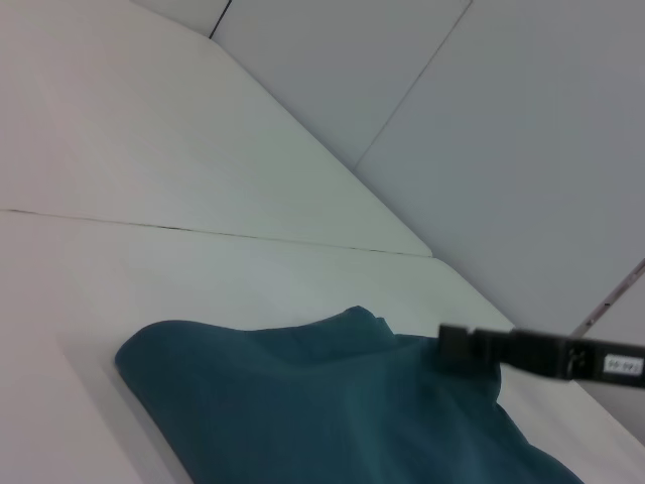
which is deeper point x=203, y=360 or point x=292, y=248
The farther one is point x=292, y=248.
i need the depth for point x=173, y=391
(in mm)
I'd estimate 277 mm.
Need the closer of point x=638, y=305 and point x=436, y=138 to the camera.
Point x=638, y=305.
